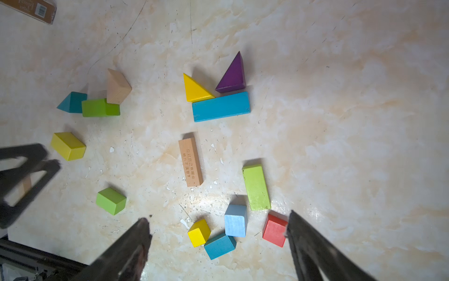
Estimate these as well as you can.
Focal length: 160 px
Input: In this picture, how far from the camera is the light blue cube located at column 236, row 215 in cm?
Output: 23 cm
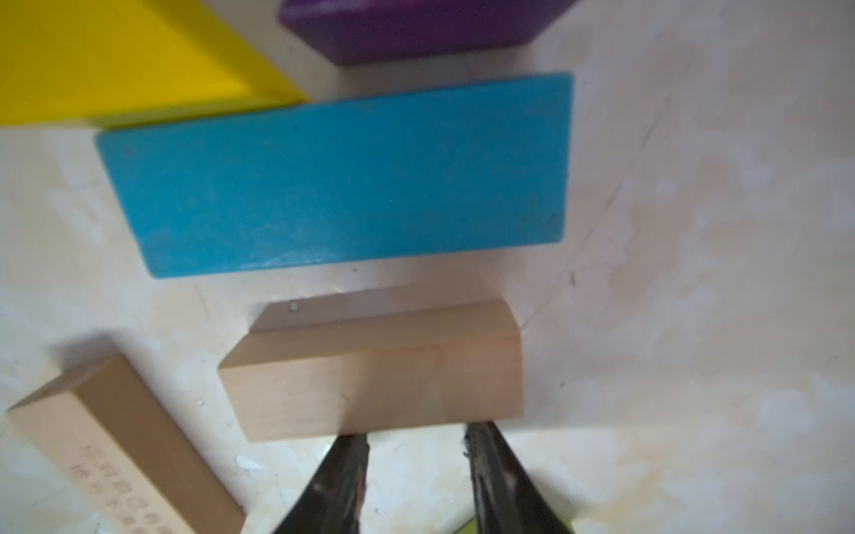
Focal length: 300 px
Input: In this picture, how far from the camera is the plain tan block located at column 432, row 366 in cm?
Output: 7 cm
